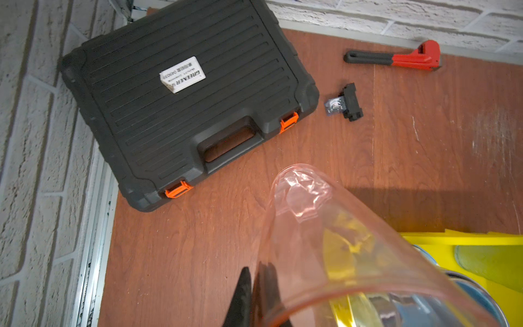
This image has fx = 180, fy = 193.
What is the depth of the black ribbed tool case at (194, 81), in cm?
29.6
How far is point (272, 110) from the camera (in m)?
0.31
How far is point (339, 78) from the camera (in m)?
0.41
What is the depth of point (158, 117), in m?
0.30
